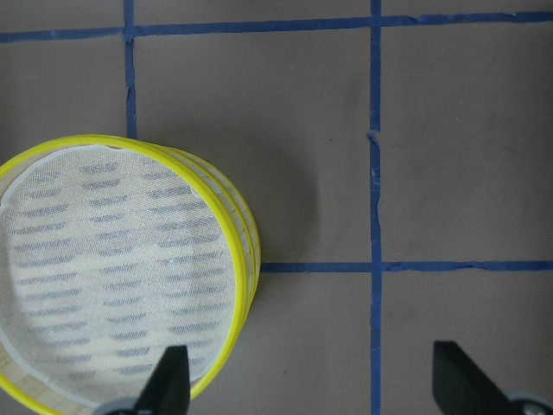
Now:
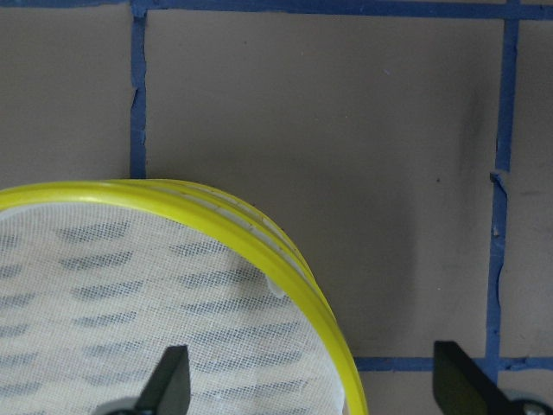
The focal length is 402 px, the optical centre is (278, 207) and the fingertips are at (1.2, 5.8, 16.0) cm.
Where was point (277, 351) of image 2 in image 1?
[204, 234]
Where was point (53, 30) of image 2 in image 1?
[74, 53]
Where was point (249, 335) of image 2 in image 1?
[187, 225]
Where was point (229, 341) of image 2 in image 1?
[176, 228]
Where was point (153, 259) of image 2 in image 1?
[132, 182]
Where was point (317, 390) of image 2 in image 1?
[228, 257]
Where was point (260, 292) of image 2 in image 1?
[193, 200]
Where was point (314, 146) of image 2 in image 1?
[246, 120]
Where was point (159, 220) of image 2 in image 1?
[134, 159]
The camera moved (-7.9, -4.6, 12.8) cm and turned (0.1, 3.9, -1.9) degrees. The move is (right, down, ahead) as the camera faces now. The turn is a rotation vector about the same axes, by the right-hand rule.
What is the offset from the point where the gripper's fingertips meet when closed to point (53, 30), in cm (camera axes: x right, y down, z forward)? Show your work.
In image 1: (74, 53)
Lens distortion: small
Corrected for the turn = (74, 53) rotated by (-0.1, -3.9, 1.9) degrees = (44, 41)
Disparity in y = 41 - 30 = 11 px
Pixels from centre = 41 - 207 = -166 px
Depth = (focal length * move down - pixels from centre * move ahead) / disparity = (402 * (-4.6) - (-166) * 12.8) / 11 = (-1849.2 - (-2124.8)) / 11 = 275.6 / 11 = 25.1 cm
Right of the camera = (x - centre x) * depth / focal length = (53 - 278) * 25.1 / 402 = -14.0 cm
Down from the camera = (y - centre y) * depth / focal length = (30 - 207) * 25.1 / 402 = -11.1 cm
Offset = (right, down, depth) - fingertips = (-14.0, -11.1, 25.1) - (1.2, 5.8, 16.0) = (-15.2, -16.9, 9.1) cm
Would closing now pinch that exact spot? no
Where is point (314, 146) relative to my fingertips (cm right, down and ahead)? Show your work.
In image 1: (246, 120)
Lens distortion: small
Corrected for the turn = (246, 120) rotated by (-0.1, -3.9, 1.9) degrees = (221, 119)
Disparity in x = 221 - 314 = -93 px
Pixels from centre = 221 - 278 = -57 px
Depth = (focal length * move right - pixels from centre * move ahead) / disparity = (402 * (-7.9) - (-57) * 12.8) / (-93) = (-3175.8 - (-729.6)) / (-93) = -2446.2 / (-93) = 26.3 cm
Right of the camera = (x - centre x) * depth / focal length = (314 - 278) * 26.3 / 402 = 2.4 cm
Down from the camera = (y - centre y) * depth / focal length = (146 - 207) * 26.3 / 402 = -4.0 cm
Offset = (right, down, depth) - fingertips = (2.4, -4.0, 26.3) - (1.2, 5.8, 16.0) = (1.2, -9.8, 10.3) cm
Would closing now pinch that exact spot? no
